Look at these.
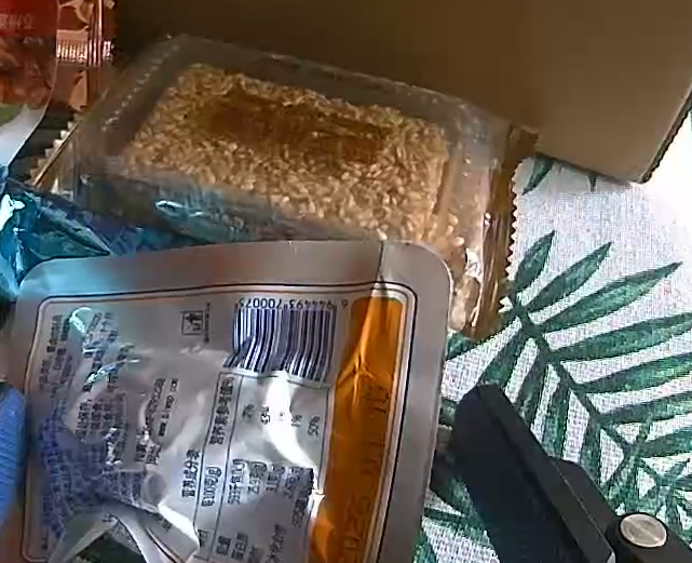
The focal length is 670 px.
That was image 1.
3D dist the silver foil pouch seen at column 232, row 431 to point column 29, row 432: 4.1 cm
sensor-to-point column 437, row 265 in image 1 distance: 10.4 cm
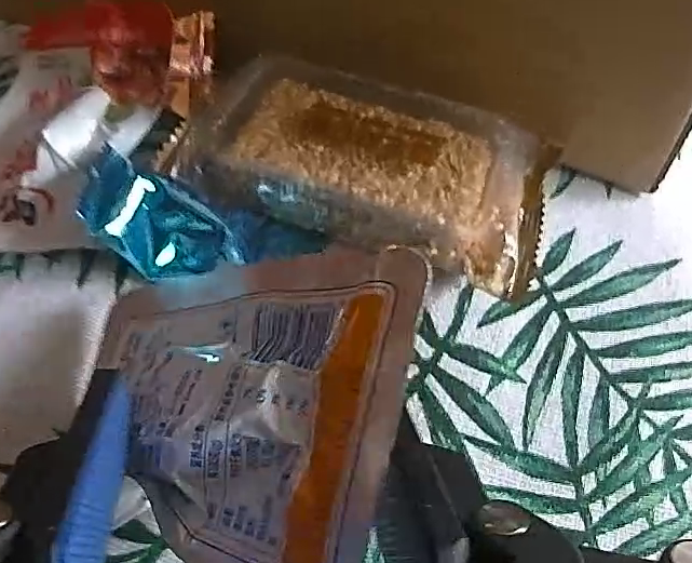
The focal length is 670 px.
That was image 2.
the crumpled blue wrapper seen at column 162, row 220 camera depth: 15.4 cm
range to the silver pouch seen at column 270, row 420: 10.5 cm
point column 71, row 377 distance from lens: 14.8 cm
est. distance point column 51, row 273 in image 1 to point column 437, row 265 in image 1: 7.3 cm
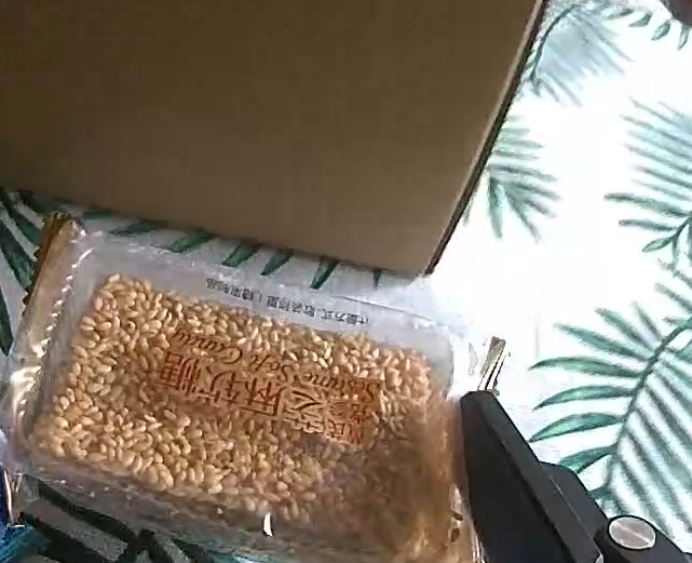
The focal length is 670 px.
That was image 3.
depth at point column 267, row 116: 14.8 cm
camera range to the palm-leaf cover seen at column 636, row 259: 21.7 cm
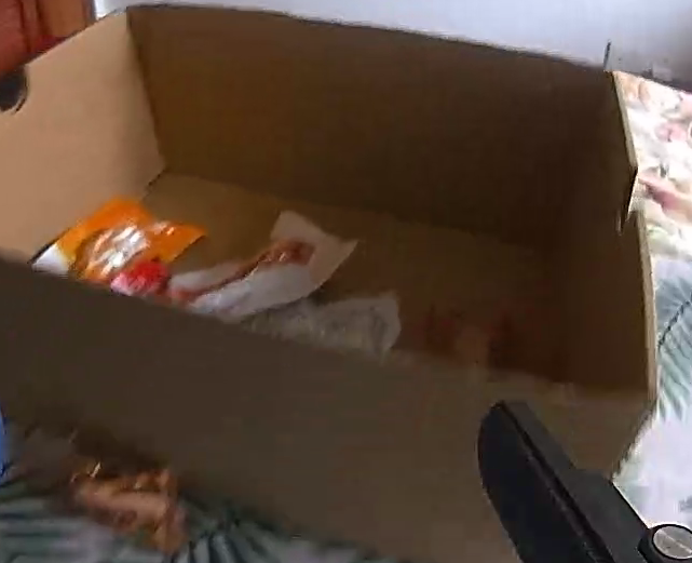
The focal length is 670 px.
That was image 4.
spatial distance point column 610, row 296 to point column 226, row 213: 26.1 cm
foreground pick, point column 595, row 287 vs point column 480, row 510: point column 480, row 510
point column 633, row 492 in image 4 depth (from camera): 27.9 cm
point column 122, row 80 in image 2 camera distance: 17.9 cm
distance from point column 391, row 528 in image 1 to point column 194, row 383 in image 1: 3.8 cm
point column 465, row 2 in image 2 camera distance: 16.6 cm
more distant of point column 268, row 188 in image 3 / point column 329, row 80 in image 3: point column 268, row 188 in image 3
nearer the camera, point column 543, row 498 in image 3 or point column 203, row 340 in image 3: point column 543, row 498 in image 3
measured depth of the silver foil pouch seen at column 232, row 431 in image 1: 9.7 cm
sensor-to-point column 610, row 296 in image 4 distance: 24.1 cm
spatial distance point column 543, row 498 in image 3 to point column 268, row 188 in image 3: 10.8 cm
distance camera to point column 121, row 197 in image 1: 12.9 cm
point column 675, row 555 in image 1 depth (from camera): 7.4 cm
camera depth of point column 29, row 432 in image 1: 10.7 cm
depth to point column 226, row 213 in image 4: 42.3 cm
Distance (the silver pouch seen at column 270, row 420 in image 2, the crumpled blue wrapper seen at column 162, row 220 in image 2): 6.9 cm
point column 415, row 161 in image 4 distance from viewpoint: 39.6 cm
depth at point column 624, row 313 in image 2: 17.3 cm
